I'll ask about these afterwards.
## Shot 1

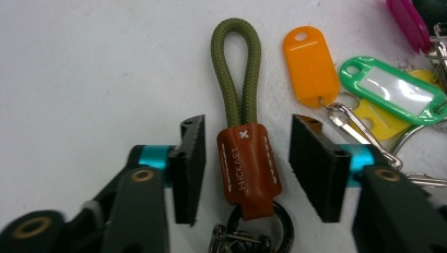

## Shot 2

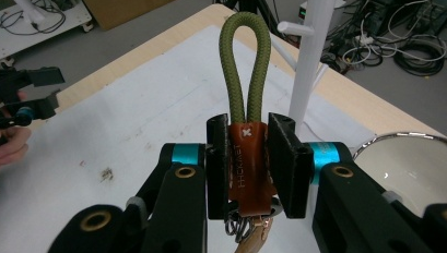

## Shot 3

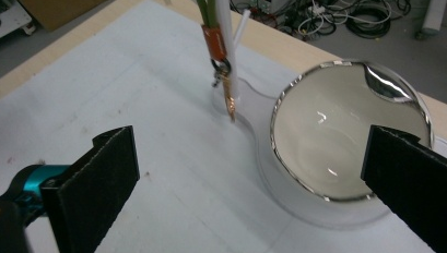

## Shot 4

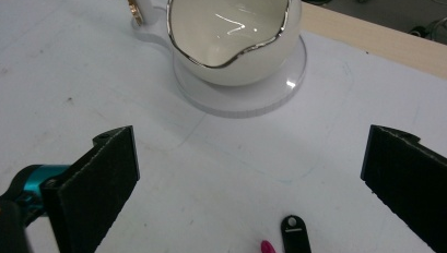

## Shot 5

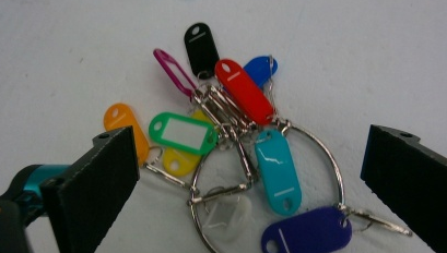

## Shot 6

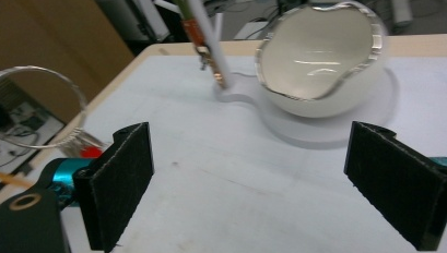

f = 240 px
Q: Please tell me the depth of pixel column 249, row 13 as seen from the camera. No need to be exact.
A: about 207 cm
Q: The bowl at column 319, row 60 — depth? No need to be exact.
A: about 31 cm
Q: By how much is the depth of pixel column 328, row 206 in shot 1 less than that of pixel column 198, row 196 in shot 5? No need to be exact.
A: 7 cm
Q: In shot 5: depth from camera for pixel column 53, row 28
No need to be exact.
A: about 20 cm
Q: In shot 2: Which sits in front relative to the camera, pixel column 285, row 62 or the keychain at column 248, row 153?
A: the keychain at column 248, row 153
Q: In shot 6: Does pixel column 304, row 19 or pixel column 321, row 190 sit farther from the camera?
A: pixel column 304, row 19
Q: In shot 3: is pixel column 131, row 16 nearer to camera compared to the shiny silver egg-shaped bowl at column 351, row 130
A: no
